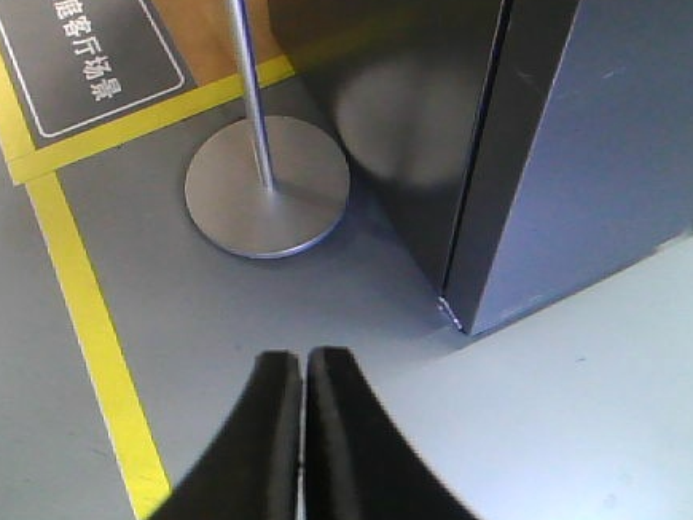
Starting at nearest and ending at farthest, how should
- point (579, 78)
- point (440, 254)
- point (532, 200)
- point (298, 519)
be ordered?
1. point (298, 519)
2. point (579, 78)
3. point (532, 200)
4. point (440, 254)

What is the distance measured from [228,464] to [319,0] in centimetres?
106.3

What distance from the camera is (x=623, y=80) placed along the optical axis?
2.325 feet

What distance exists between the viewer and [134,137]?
134.2cm

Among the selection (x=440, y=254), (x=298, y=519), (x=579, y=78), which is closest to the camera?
(x=298, y=519)

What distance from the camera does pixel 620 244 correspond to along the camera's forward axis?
1.093 meters

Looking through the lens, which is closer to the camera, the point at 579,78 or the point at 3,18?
the point at 579,78

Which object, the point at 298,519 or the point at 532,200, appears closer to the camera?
the point at 298,519

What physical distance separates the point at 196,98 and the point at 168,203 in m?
0.224

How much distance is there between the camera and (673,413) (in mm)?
1113

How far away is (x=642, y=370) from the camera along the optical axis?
3.741ft

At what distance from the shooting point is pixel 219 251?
1.238m

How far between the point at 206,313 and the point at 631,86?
2.322ft

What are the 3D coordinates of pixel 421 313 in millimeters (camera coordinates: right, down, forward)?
(111, 79, 1185)

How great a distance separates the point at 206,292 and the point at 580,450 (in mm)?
576

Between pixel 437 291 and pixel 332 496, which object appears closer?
pixel 332 496

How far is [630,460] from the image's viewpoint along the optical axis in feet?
3.570

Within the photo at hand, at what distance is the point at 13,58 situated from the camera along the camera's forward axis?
1.440m

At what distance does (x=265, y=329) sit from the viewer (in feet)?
3.867

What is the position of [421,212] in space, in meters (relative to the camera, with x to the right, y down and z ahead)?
(0.101, -0.064, 1.071)

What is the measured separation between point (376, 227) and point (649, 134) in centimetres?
50.4

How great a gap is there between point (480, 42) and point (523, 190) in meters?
0.167

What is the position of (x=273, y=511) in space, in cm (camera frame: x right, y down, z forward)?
(-0.7, 2.3, 7.3)
